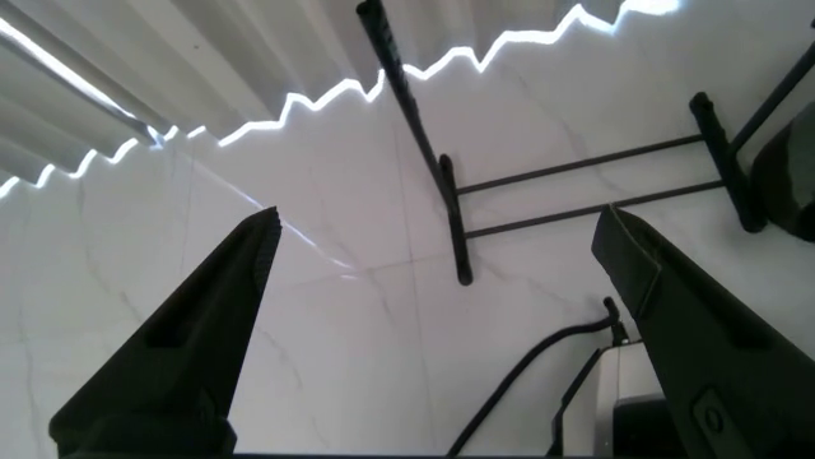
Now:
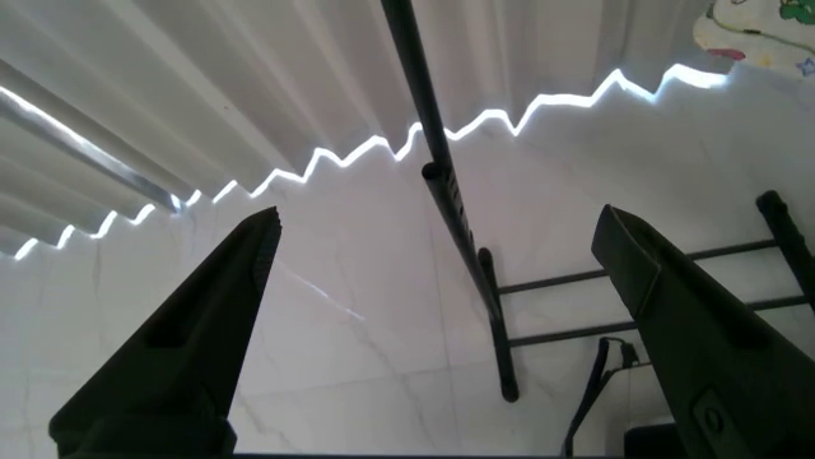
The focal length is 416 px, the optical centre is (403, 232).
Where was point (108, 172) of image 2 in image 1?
[92, 101]
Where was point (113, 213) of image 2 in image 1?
[93, 151]
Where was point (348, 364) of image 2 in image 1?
[320, 267]
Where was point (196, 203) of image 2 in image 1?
[174, 137]
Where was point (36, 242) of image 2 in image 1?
[17, 181]
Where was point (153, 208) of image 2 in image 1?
[133, 143]
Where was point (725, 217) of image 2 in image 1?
[658, 117]
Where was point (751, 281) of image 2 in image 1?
[677, 171]
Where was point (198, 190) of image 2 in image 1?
[174, 126]
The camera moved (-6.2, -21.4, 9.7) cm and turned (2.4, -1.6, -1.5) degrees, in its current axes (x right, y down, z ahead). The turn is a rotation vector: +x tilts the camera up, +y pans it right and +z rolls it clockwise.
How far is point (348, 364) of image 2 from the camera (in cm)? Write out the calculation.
Same point in image 1: (320, 267)
Lens distortion: small
Corrected for the turn = (320, 267) rotated by (-2.4, 1.6, 1.5) degrees = (331, 282)
Disparity in y = 282 - 364 = -82 px
Pixels from centre = 282 - 232 = 50 px
Depth = (focal length * move down - pixels from centre * move ahead) / disparity = (416 * (-21.4) - 50 * 9.7) / (-82) = (-8902.4 - 485) / (-82) = -9387.4 / (-82) = 114.5 cm
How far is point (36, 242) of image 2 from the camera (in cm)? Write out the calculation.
Same point in image 1: (17, 181)
Lens distortion: small
Corrected for the turn = (17, 181) rotated by (-2.4, 1.6, 1.5) degrees = (41, 190)
Disparity in y = 190 - 242 = -52 px
Pixels from centre = 190 - 232 = -42 px
Depth = (focal length * move down - pixels from centre * move ahead) / disparity = (416 * (-21.4) - (-42) * 9.7) / (-52) = (-8902.4 - (-407.4)) / (-52) = -8495 / (-52) = 163.4 cm
